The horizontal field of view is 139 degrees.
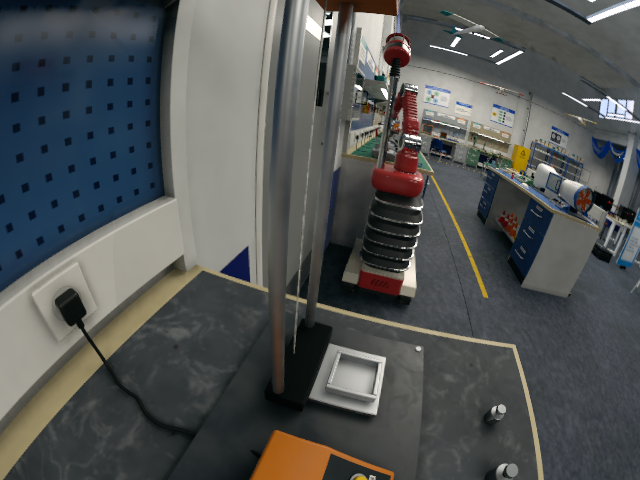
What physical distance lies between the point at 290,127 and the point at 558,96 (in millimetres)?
13540

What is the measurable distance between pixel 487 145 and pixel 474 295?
32.834ft

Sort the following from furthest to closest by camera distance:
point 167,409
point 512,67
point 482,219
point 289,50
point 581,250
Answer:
point 512,67, point 482,219, point 581,250, point 167,409, point 289,50

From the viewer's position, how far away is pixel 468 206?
4.051m

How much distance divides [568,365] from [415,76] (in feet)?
35.167

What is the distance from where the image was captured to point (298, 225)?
1.414 meters

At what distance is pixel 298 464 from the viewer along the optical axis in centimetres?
17.7

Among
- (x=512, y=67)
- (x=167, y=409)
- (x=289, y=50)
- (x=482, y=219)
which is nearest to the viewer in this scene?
(x=289, y=50)

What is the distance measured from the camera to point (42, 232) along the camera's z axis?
0.206 m

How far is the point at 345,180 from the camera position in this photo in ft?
6.913

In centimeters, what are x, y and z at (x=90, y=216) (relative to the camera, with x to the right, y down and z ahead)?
(-33.9, -3.5, 28.4)

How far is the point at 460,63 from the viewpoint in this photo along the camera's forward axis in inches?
306.03

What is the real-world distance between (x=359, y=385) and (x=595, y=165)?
15026 mm

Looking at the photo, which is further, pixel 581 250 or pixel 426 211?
pixel 426 211

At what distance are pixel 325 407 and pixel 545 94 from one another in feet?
43.229

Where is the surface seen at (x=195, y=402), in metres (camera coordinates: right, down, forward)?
(-0.164, 0.214, 0.274)

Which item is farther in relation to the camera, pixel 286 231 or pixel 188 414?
pixel 188 414

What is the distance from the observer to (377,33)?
252.7cm

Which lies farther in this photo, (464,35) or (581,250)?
(464,35)

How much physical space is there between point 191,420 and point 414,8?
11599mm

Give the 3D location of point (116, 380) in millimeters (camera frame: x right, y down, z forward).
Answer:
(-290, 200, 259)

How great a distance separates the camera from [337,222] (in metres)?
2.293

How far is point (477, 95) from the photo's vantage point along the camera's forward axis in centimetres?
814.2
